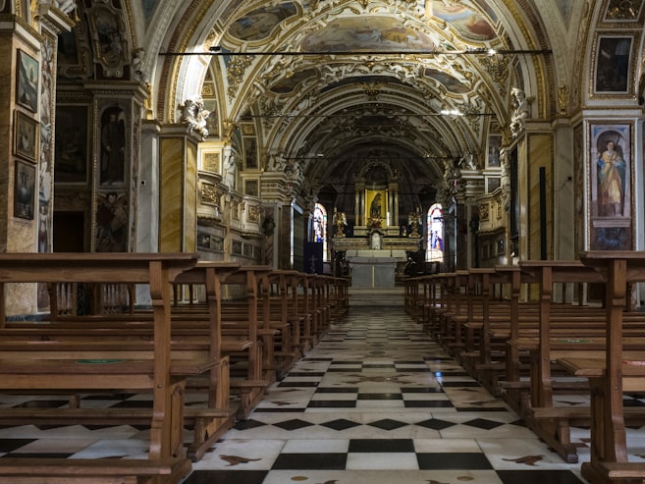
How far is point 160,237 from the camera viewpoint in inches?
558

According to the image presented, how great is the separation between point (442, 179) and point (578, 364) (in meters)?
32.2

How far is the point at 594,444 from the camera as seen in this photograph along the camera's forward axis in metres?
2.98

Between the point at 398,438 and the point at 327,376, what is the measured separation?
106 inches

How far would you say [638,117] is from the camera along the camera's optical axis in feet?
42.2

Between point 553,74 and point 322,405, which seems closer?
point 322,405

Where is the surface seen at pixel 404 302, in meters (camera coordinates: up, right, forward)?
(-1.93, 2.62, 22.14)

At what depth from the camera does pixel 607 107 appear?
12.9m

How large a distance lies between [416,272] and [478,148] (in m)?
12.8

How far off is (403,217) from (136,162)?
28140 mm

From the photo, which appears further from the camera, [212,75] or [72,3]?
[212,75]

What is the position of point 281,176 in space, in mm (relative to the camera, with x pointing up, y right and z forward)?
(2443, -1515, 26405)

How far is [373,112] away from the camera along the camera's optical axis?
29.8 meters

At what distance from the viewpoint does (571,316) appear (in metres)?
6.68

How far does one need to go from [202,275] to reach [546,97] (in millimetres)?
11491

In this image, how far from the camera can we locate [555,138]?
1387 centimetres

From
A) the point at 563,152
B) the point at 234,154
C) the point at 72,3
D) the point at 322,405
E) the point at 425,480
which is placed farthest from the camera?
the point at 234,154

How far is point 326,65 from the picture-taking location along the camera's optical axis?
74.9ft

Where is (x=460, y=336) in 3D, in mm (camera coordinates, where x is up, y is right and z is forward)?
(-1164, 1711, 8576)

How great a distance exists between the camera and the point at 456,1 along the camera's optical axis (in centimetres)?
1620

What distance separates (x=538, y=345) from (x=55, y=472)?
2804 millimetres

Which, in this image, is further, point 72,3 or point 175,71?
point 175,71

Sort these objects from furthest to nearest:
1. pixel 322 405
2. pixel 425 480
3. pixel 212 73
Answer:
pixel 212 73
pixel 322 405
pixel 425 480
